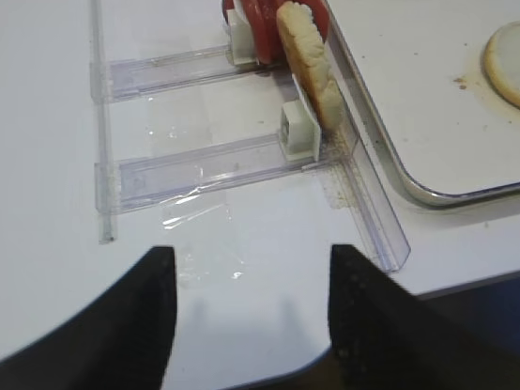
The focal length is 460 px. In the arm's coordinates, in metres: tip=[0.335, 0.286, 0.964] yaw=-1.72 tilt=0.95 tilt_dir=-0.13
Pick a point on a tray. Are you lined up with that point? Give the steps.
Tray: pixel (161, 70)
Spot straight below the gripper: (256, 380)
Offset right in the picture ≈ -0.074 m
Offset up in the picture ≈ 0.238 m
Picture right, in the arm's axes = (cos(yaw), sin(yaw)) = (cos(-1.72), sin(-1.72)) = (-0.149, -0.989)
Picture up, in the arm's axes = (-sin(yaw), cos(yaw)) = (0.989, -0.149)
Move = offset right × picture right + offset up × picture up = -0.074 × (-0.149, -0.989) + 0.238 × (0.989, -0.149) = (0.246, 0.038) m
Goal = tip + move = (0.335, 0.286) + (0.246, 0.038) = (0.581, 0.324) m
Length of the move = √(0.246² + 0.038²) = 0.249 m
Lined up (within 0.02 m)? 0.249 ≥ 0.02, so no
